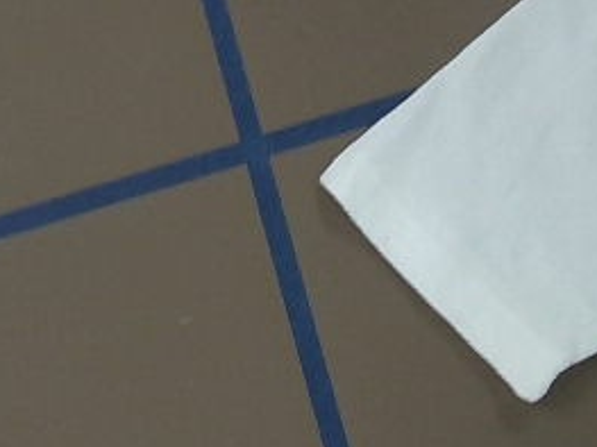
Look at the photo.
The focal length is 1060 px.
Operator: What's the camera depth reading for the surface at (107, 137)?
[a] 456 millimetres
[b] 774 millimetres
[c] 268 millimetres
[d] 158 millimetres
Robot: [a]
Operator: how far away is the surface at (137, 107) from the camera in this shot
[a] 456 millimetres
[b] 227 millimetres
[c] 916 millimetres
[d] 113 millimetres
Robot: [a]
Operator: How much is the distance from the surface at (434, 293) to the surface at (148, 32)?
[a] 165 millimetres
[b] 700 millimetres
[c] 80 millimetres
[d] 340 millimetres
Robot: [a]
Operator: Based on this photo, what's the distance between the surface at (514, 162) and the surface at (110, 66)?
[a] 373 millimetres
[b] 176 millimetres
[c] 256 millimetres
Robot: [b]
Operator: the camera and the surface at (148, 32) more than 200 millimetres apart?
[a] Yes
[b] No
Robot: [a]
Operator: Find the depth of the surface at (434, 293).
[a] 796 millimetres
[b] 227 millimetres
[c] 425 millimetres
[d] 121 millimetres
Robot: [c]
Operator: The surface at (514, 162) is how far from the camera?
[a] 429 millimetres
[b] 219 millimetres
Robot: [a]
